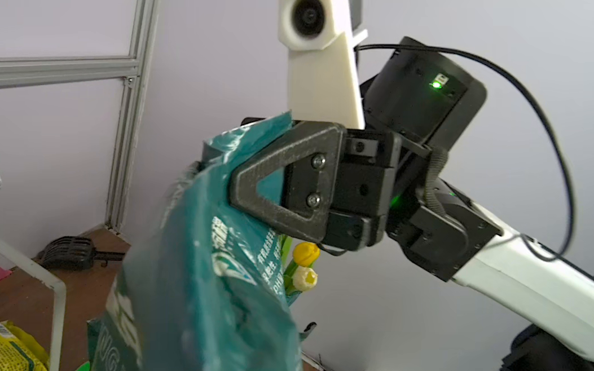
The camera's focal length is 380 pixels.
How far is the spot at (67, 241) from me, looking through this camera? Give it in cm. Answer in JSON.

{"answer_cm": 76.0}

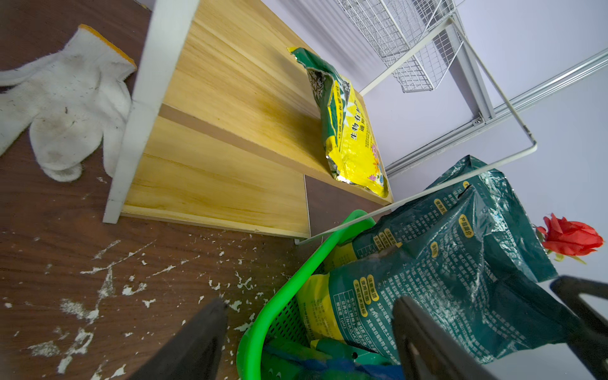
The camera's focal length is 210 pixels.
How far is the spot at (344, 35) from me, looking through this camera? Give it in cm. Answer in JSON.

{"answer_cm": 51.5}

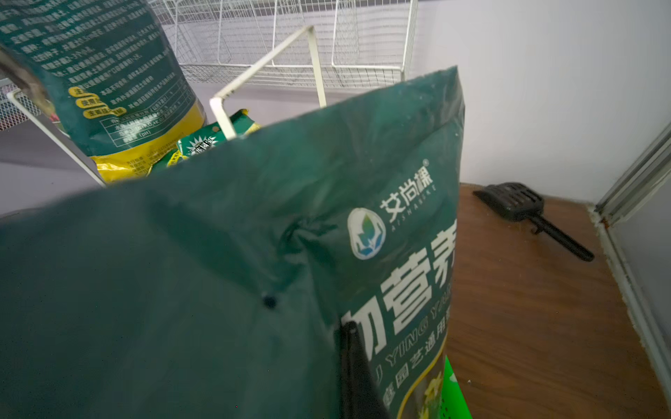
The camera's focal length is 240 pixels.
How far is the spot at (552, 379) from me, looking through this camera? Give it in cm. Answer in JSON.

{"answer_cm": 32.8}

